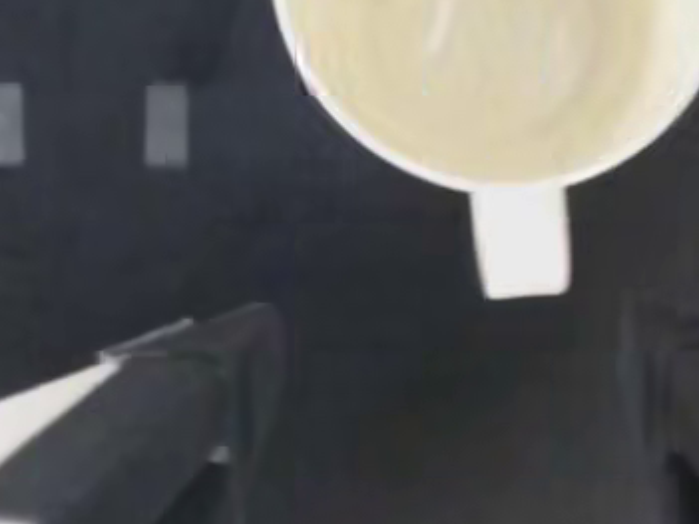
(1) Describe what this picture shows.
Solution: A blurry close-up view shows part of a white cup with a pale interior and a handle on a dark surface, with dark gripper fingers at the lower edges.
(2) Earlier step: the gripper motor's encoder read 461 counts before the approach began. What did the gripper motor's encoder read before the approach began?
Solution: It read 461 counts.
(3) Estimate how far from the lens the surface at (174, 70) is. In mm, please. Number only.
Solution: 314
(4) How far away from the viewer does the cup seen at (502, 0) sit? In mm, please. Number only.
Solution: 308
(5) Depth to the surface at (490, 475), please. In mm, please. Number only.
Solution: 314
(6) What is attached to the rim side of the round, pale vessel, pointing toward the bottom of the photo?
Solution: A white handle
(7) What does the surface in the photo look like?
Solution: It is a dark, nearly black surface with a couple of small grey rectangles at the left.
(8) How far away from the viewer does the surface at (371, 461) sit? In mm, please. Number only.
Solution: 316
